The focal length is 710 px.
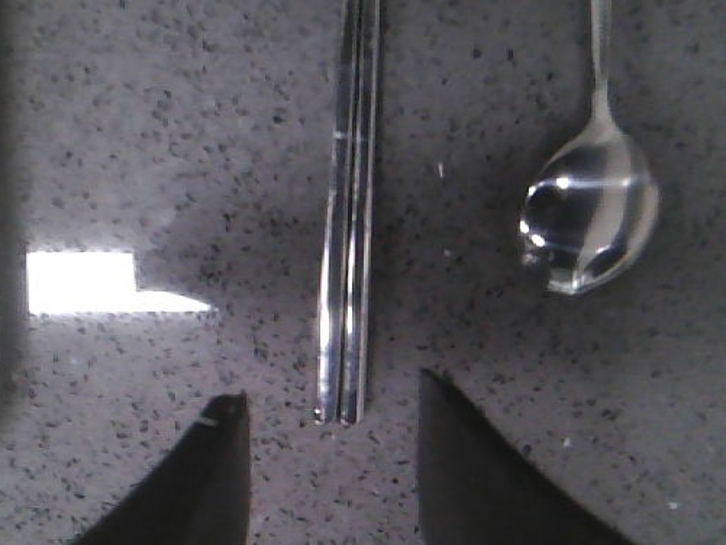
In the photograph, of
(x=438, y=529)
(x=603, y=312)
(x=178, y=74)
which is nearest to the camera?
(x=438, y=529)

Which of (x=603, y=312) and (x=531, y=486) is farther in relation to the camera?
(x=603, y=312)

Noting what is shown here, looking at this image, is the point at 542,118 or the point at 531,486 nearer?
the point at 531,486

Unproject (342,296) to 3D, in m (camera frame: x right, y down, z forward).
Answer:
(-0.006, 0.007, 0.199)

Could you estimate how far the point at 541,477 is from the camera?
3.48 inches

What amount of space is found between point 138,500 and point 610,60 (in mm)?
167

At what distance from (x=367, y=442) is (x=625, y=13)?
0.137 m

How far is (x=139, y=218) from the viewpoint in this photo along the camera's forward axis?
18.9 cm

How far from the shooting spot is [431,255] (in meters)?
0.200

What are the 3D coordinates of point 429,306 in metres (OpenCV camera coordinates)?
(0.019, 0.010, 0.203)

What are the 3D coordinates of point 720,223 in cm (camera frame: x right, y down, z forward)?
(10.0, -1.4, 20.6)

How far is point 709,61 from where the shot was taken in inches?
7.76

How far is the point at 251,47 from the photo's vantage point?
184 mm

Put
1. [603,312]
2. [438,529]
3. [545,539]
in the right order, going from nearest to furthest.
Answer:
[545,539], [438,529], [603,312]

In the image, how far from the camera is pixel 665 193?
20.3 centimetres

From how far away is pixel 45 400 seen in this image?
19.6 centimetres

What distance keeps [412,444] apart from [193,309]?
0.243ft

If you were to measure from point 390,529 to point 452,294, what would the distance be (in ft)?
0.239

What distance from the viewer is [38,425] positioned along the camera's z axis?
198mm

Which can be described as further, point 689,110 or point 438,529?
point 689,110

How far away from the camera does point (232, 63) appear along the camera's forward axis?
0.184 m

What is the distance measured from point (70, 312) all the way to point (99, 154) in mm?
44

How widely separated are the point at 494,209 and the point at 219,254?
0.252 ft
